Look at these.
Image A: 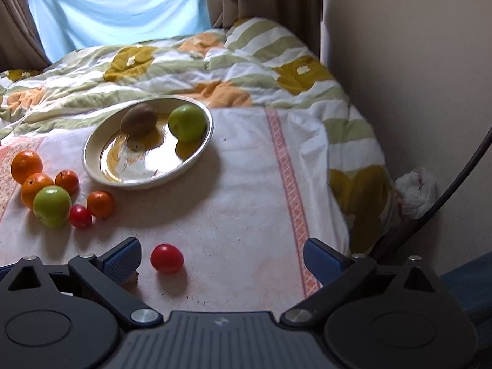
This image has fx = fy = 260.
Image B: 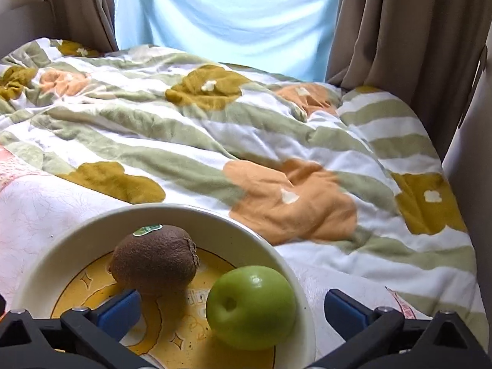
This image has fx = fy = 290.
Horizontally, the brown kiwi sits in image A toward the left.
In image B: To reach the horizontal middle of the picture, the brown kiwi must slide right.
